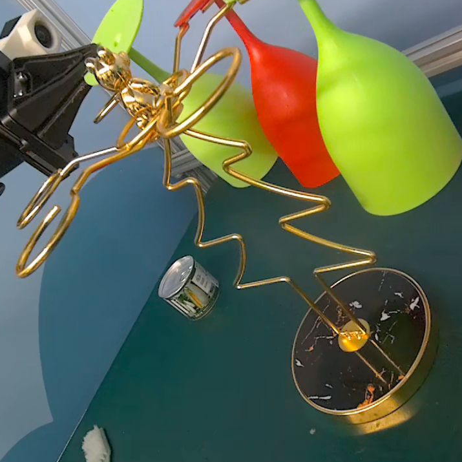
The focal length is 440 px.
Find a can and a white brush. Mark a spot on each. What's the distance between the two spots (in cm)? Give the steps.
Can: pixel (189, 287), depth: about 65.7 cm
White brush: pixel (94, 441), depth: about 66.1 cm
Gap in the image plane: about 26.3 cm
Depth gap = 66.1 - 65.7 = 0.4 cm
Distance = sqrt(gap in the image plane^2 + depth gap^2) = sqrt(26.3^2 + 0.4^2) = 26.3 cm
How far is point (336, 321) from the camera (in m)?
0.466
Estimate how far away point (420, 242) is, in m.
0.480
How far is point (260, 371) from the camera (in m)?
0.532
